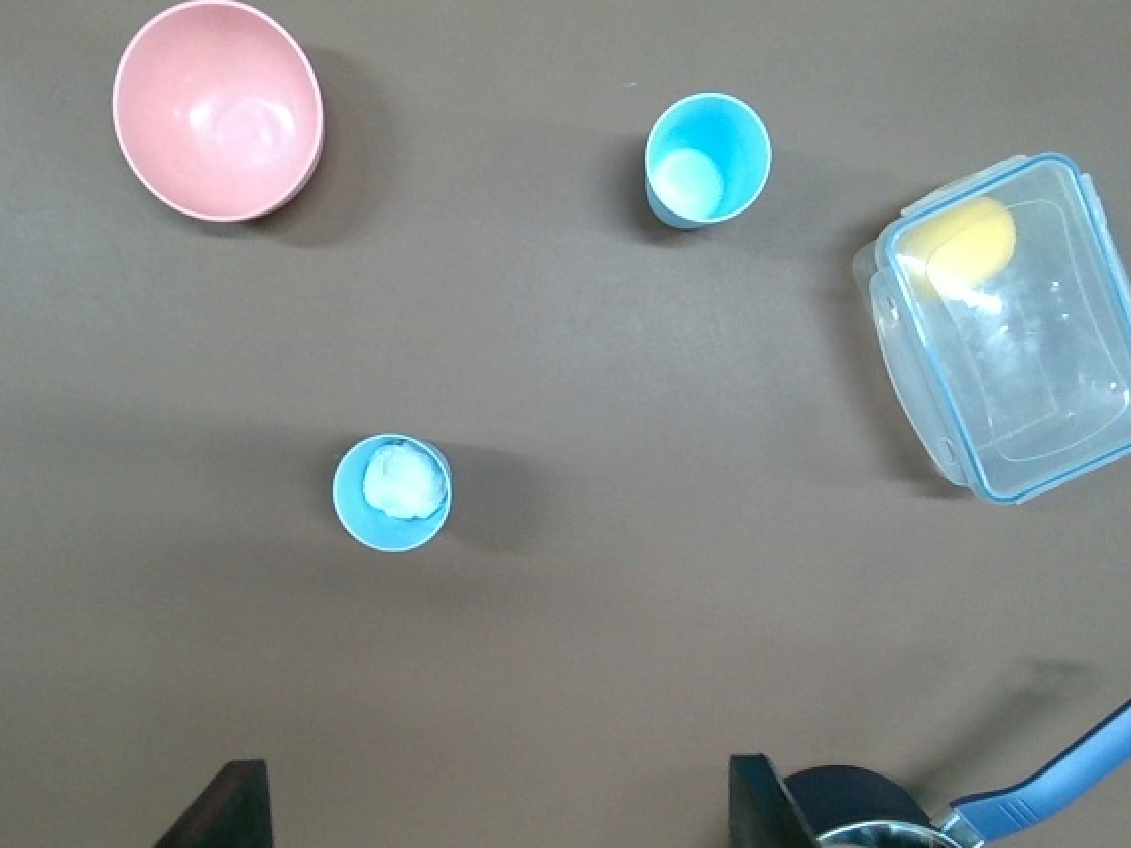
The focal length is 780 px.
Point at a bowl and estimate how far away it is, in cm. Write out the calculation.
Location: (218, 111)
Edge pixels: (113, 109), (321, 109)
Span in the image = 321 − 113 = 208 px
Physical span ≈ 13.1 cm
Distance = focal length × physical span ÷ span in the image = 780 × 13.1 ÷ 208 = 49.1 cm
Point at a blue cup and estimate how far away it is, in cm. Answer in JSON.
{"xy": [706, 146], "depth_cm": 52.9}
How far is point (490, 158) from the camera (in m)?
0.55
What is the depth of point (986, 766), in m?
0.62
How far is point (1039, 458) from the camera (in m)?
0.53
